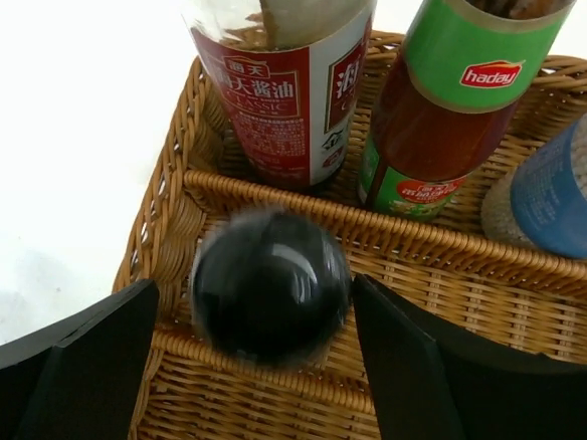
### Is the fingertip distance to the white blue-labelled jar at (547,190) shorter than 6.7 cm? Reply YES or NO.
NO

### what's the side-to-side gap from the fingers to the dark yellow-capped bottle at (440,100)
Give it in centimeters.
right: 6.0 cm

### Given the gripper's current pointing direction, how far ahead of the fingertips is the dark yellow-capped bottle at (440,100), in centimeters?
3.0 cm

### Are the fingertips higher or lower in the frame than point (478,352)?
higher

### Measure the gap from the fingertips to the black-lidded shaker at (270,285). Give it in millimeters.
16 mm

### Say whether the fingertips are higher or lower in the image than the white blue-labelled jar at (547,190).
lower

